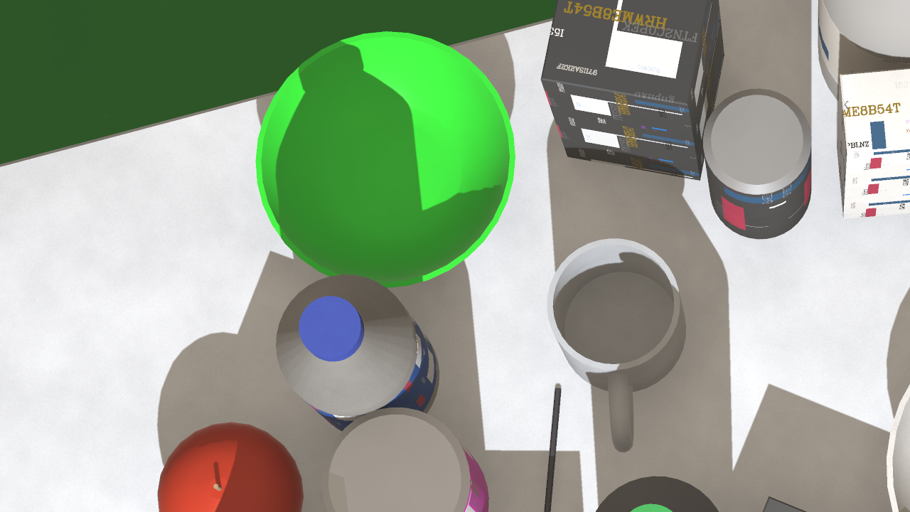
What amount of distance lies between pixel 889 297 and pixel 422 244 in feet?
0.808

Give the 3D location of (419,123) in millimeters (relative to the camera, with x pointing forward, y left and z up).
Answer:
(1826, 19, 71)

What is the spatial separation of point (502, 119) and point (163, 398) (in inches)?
9.22

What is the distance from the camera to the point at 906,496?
173.2 cm

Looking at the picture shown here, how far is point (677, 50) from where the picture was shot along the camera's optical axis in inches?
64.15

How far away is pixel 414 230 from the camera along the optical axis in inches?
71.49

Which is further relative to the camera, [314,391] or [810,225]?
[810,225]

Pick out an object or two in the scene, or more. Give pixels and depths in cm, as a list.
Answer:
- bottle (355, 350): 164.5 cm
- mug (618, 323): 179.7 cm

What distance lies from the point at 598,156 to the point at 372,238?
0.128m

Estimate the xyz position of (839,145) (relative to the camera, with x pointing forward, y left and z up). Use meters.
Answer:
(1.739, -0.196, 0.056)

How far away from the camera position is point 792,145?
167.1cm

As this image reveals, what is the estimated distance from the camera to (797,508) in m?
1.712

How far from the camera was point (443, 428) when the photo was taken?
1692 millimetres

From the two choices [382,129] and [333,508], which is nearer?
[333,508]

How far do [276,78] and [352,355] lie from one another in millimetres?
1050

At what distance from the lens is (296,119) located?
1.813 m

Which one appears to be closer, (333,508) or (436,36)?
(333,508)

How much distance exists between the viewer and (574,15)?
1.637 m
